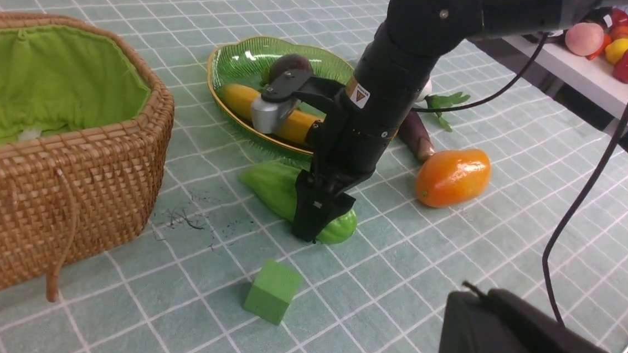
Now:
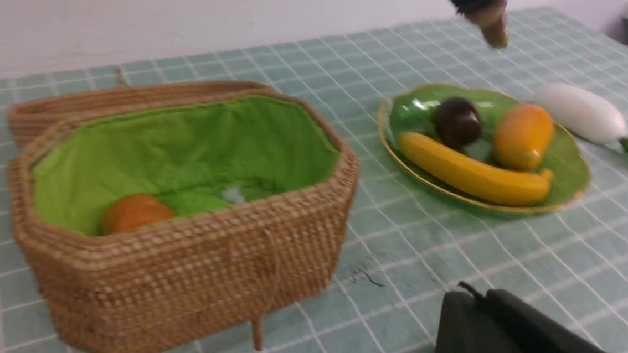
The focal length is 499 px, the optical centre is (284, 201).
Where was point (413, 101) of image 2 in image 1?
[246, 53]
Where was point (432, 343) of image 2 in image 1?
[248, 280]
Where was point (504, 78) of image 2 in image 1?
[332, 37]
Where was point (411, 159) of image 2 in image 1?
[237, 107]
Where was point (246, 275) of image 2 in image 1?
[37, 222]
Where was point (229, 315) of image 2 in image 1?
[24, 266]
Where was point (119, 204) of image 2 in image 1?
out of view
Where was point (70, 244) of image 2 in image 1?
out of view
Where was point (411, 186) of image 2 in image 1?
[237, 135]
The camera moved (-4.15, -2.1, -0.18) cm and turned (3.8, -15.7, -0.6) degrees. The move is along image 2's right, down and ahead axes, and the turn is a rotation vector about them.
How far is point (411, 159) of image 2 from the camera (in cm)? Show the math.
Same point in image 1: (237, 107)
Lens distortion: small
With the camera's turn undone = (237, 107) rotated by (-3.8, 15.7, 0.6) degrees = (376, 140)
Disparity in x = 376 - 411 = -35 px
Pixels from centre = 376 - 284 = 92 px
Depth = (focal length · move right - pixels from centre · move ahead) / disparity = (499 · (-4.15) - 92 · (-0.18)) / (-35) = (-2070.85 - (-16.56)) / (-35) = -2054.29 / (-35) = 58.7 cm
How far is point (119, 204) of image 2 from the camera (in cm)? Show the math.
Same point in image 1: out of view, so can't triangulate
Depth by eye ≈ 43.8 cm
